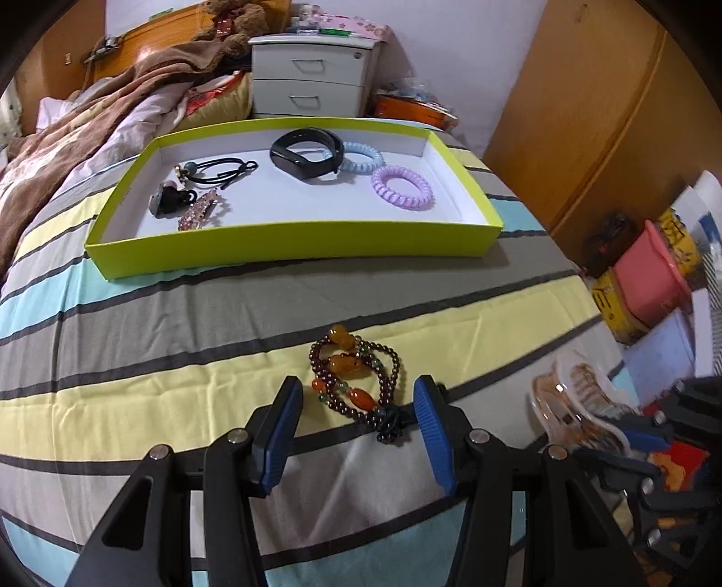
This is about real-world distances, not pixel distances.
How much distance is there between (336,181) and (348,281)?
10.0 centimetres

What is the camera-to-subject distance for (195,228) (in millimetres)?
157

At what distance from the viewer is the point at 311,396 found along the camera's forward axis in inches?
4.91

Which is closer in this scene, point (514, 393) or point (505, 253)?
point (514, 393)

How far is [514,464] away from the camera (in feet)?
0.207

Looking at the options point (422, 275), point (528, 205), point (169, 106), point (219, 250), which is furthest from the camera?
point (528, 205)

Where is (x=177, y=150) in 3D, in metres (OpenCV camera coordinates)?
(-0.174, -0.155, 0.193)

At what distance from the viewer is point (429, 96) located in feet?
3.091

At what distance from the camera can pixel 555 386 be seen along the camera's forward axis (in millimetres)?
107

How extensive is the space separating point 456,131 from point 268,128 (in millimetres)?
1301

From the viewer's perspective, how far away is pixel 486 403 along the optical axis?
0.135m

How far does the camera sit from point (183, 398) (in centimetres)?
11.1

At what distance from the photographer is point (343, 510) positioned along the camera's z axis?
100 mm

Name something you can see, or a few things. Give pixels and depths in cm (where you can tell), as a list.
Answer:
- bead bracelet (357,383)
- striped bedspread (158,324): 12.6 cm

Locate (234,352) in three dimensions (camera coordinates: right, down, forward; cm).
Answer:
(-6.1, 2.1, 12.8)

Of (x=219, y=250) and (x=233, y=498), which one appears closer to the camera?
(x=233, y=498)

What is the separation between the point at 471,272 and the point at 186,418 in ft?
0.637

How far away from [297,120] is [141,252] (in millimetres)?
180
